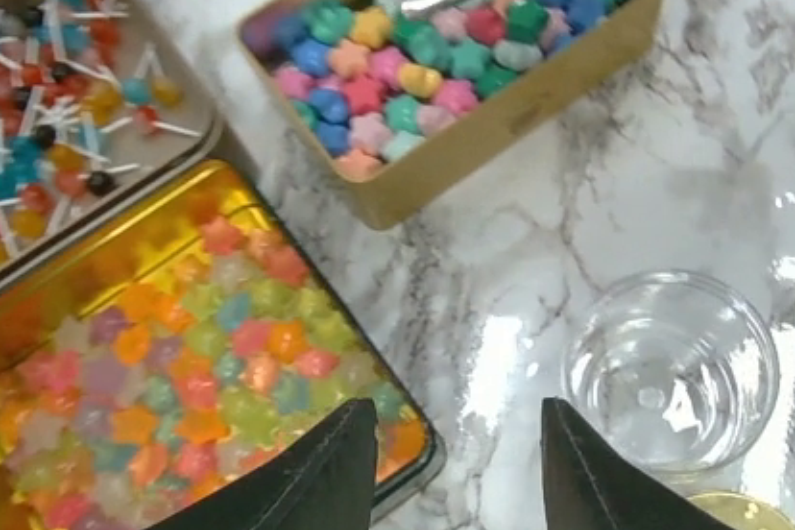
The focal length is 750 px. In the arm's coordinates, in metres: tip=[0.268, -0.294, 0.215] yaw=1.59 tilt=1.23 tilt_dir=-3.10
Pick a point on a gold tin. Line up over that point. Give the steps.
Gold tin: pixel (463, 148)
Where the gripper would land: (507, 520)
Gap right in the image ≈ -0.016 m
Gap up in the image ≈ 0.170 m
Image right, in the arm's axes = (cos(yaw), sin(yaw)) = (cos(1.59), sin(1.59)) = (-0.019, 1.000)
Image up, in the arm's axes = (-sin(yaw), cos(yaw)) = (-1.000, -0.019)
Move = gap right * image right + gap up * image up = -0.016 * (-0.019, 1.000) + 0.170 * (-1.000, -0.019) = (-0.170, -0.019) m
Target = tip + move = (0.268, -0.294) + (-0.170, -0.019) = (0.098, -0.313) m
Distance to move = sqrt((-0.170)^2 + (-0.019)^2) = 0.171 m
Already lined up (within 0.02 m)? 0.171 >= 0.02, so no
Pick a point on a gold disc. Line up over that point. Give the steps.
Gold disc: pixel (761, 519)
Where the gripper would land: (507, 520)
Gap right in the image ≈ 0.108 m
Gap up in the image ≈ -0.002 m
Image right, in the arm's axes = (cos(yaw), sin(yaw)) = (cos(1.59), sin(1.59)) = (-0.019, 1.000)
Image up, in the arm's axes = (-sin(yaw), cos(yaw)) = (-1.000, -0.019)
Move = gap right * image right + gap up * image up = 0.108 * (-0.019, 1.000) + (-0.002) * (-1.000, -0.019) = (0.000, 0.108) m
Target = tip + move = (0.268, -0.294) + (0.000, 0.108) = (0.268, -0.186) m
Distance to move = sqrt(0.000^2 + 0.108^2) = 0.108 m
Already lined up (within 0.02 m)? 0.108 >= 0.02, so no
